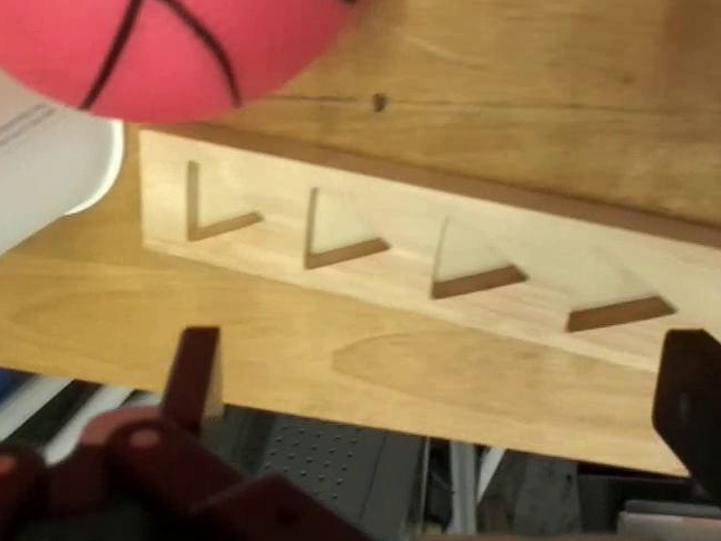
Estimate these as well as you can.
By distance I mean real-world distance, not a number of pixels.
Estimate the distance that separates the point at (406, 326) and the point at (665, 472). From the point at (406, 326) to the point at (665, 472) it is 116 millimeters.
Does the point at (230, 529) appear closer to the camera than the point at (266, 434) in this picture? Yes
What distance separates the point at (195, 53) from the point at (693, 342)? Measured in 3D, the distance from the point at (195, 53) to the point at (693, 342) is 128 millimeters.
I'd like to know the distance between the point at (361, 135) and the point at (230, 529). The distance from the point at (361, 135) to the point at (230, 529) is 213 millimeters.
Need depth of the point at (195, 53) from the camera. The point at (195, 53) sits 197 millimeters from the camera.
How much depth separates the point at (693, 342) from the point at (665, 472)? Along the depth axis, the point at (665, 472) lies beyond the point at (693, 342) by 180 millimeters.
how far away is the point at (361, 135) from the camera in this shot Relative to the camera, the point at (361, 135) sits at a depth of 287 millimeters.
